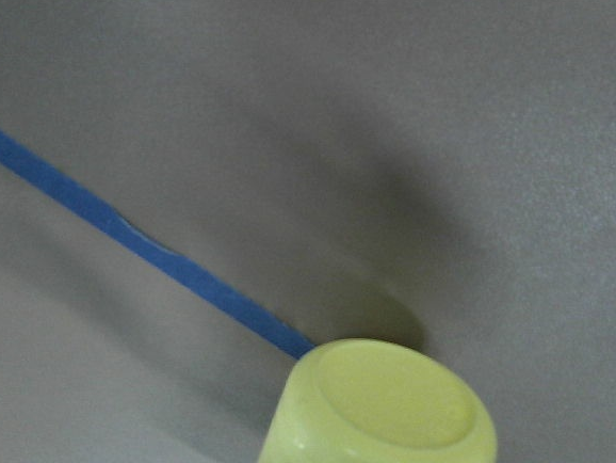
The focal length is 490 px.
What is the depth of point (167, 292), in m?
0.166
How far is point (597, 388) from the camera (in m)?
0.162
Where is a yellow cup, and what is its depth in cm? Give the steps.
Position in the image: (362, 401)
Edges: (280, 401), (480, 401)
Span in pixels = 480 - 280 = 200 px
Physical span ~ 5.5 cm
Depth = focal length * physical span / span in pixels = 490 * 5.5 / 200 = 13.5 cm
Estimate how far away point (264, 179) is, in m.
0.146
